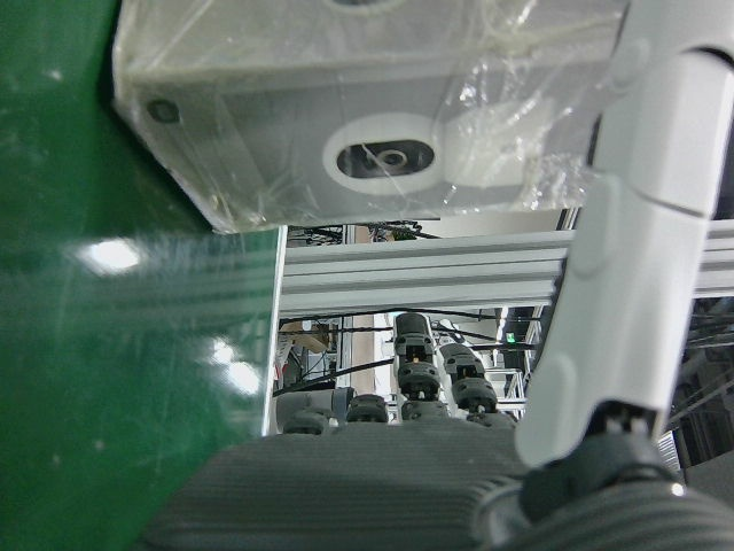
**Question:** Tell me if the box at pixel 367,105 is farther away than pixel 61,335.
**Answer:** Yep.

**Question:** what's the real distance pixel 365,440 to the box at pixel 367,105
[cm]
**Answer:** 10.0 cm.

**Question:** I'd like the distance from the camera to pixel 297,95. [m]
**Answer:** 0.155 m.

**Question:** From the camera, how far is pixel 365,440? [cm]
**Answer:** 10.2 cm.

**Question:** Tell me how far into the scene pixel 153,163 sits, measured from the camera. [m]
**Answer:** 0.185 m.

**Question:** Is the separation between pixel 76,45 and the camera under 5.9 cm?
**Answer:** Nope.

